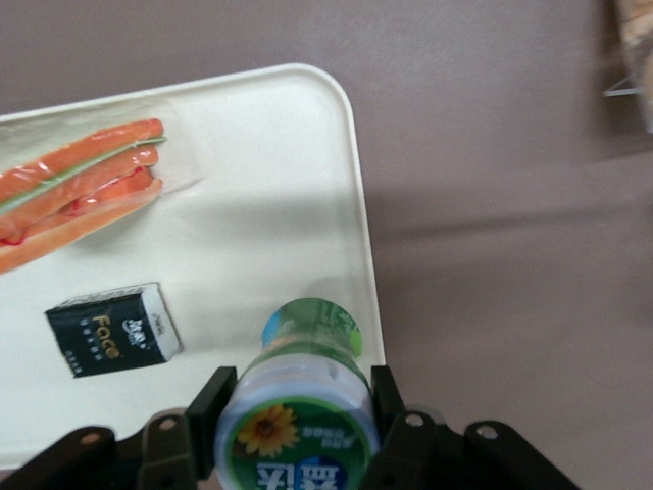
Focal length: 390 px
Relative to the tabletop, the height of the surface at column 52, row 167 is 0.076 m.
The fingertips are 0.126 m off the tabletop.
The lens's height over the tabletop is 0.259 m.
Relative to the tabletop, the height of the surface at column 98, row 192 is 0.052 m.
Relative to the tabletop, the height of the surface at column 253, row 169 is 0.000 m.
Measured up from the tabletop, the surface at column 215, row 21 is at 0.000 m.
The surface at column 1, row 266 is 0.100 m above the tabletop.
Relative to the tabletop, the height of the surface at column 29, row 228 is 0.088 m.
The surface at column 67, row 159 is 0.069 m above the tabletop.
